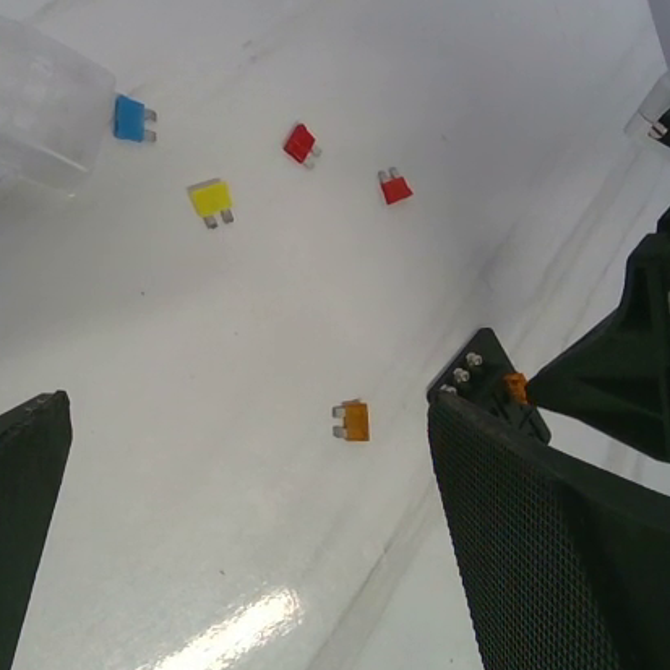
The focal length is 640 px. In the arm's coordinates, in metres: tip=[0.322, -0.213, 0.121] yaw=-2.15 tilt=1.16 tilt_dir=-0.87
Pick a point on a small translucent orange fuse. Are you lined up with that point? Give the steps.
Small translucent orange fuse: at (354, 427)
Spot straight below the gripper: (70, 419)
Gap right in the picture ≈ 0.141 m
Gap up in the picture ≈ -0.001 m
Picture right, in the arm's axes = (cos(yaw), sin(yaw)) = (cos(-2.15), sin(-2.15)) = (-0.547, -0.837)
Picture up, in the arm's axes = (-sin(yaw), cos(yaw)) = (0.837, -0.547)
Move = gap right * picture right + gap up * picture up = 0.141 * (-0.547, -0.837) + (-0.001) * (0.837, -0.547) = (-0.078, -0.117) m
New position = tip + move = (0.322, -0.213) + (-0.078, -0.117) = (0.244, -0.330) m
Distance to move = sqrt((-0.078)^2 + (-0.117)^2) = 0.141 m
Lined up (within 0.02 m)? 0.141 >= 0.02, so no
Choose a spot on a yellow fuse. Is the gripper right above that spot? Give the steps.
Yellow fuse: at (210, 198)
Spot straight below the gripper: (70, 419)
Gap right in the picture ≈ 0.059 m
Gap up in the picture ≈ 0.102 m
Picture right, in the arm's axes = (cos(yaw), sin(yaw)) = (cos(-2.15), sin(-2.15)) = (-0.547, -0.837)
Picture up, in the arm's axes = (-sin(yaw), cos(yaw)) = (0.837, -0.547)
Move = gap right * picture right + gap up * picture up = 0.059 * (-0.547, -0.837) + 0.102 * (0.837, -0.547) = (0.053, -0.105) m
New position = tip + move = (0.322, -0.213) + (0.053, -0.105) = (0.375, -0.318) m
Distance to move = sqrt(0.053^2 + (-0.105)^2) = 0.118 m
Lined up (within 0.02 m)? 0.118 >= 0.02, so no
